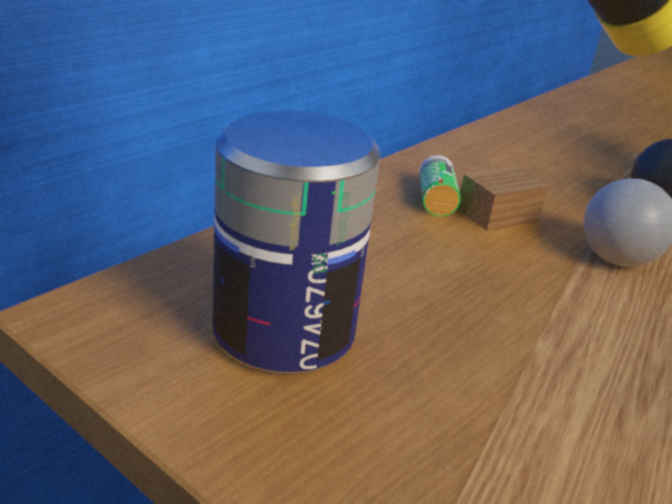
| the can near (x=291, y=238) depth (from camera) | 31.0 cm |
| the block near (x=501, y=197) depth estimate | 49.4 cm |
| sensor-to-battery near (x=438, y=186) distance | 50.3 cm |
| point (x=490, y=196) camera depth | 49.3 cm |
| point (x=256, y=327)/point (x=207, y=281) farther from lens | Point (x=207, y=281) |
